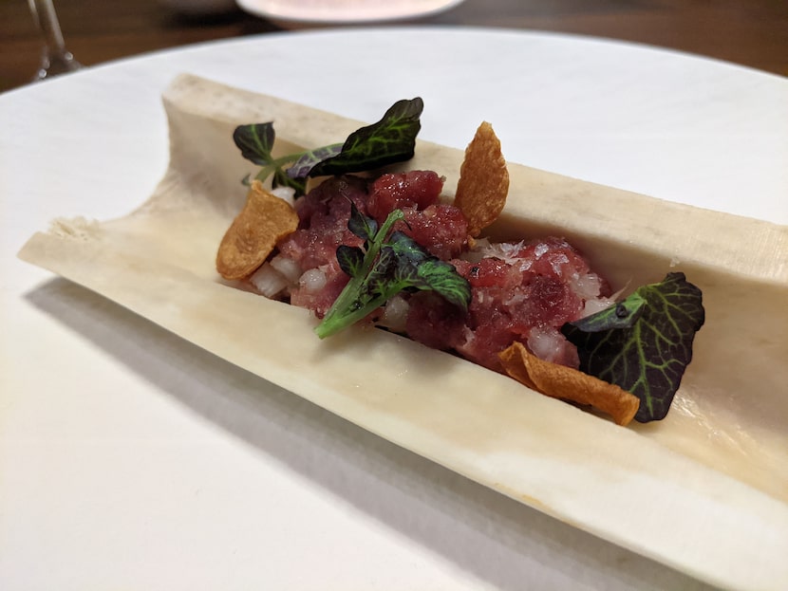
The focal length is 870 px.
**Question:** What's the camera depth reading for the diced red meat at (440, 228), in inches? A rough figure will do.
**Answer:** 9

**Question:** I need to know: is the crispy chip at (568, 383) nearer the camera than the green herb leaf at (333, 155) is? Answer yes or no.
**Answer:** Yes.

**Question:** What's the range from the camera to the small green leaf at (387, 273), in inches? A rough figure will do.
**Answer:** 8

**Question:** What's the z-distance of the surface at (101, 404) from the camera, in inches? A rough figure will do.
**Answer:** 9

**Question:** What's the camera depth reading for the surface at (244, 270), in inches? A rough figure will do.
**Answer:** 10

